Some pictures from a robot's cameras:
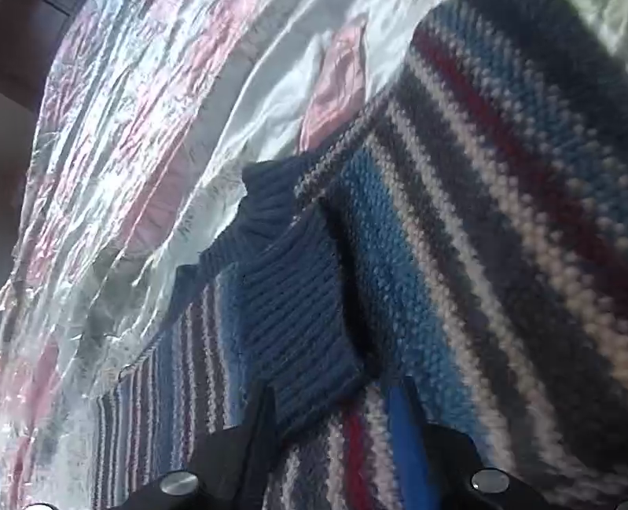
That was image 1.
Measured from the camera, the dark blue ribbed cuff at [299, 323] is 20.8cm away.
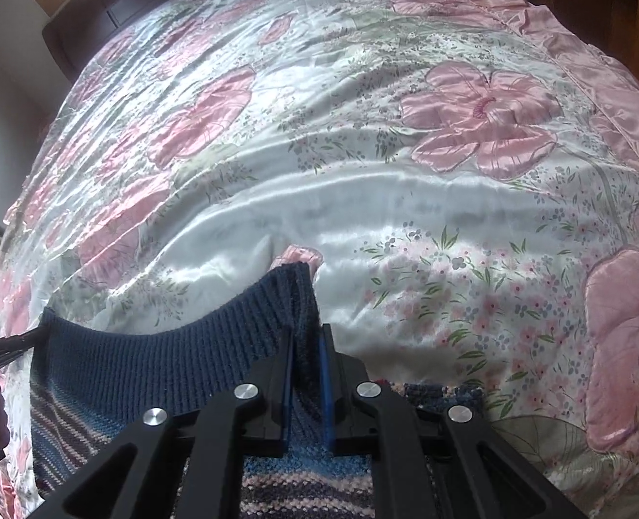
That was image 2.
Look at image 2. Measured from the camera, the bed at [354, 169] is 21.1cm away.
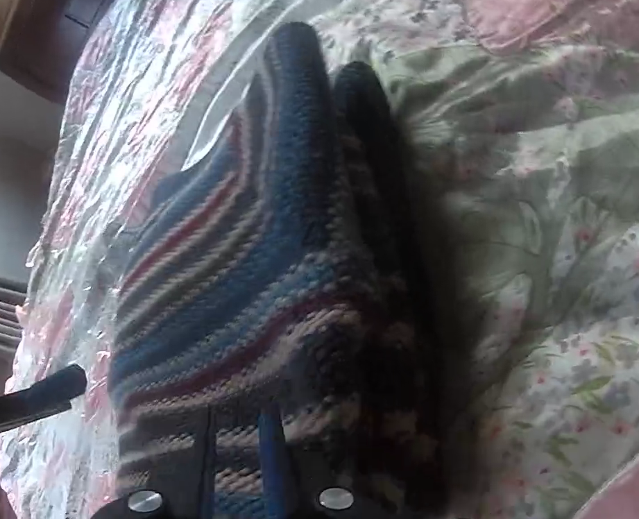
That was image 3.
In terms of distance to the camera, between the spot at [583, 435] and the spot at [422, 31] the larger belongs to the spot at [422, 31].
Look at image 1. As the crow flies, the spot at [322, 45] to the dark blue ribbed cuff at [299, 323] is 19.8cm.
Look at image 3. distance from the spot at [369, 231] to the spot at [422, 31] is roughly 13.4cm
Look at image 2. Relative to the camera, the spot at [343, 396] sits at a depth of 7.7cm.
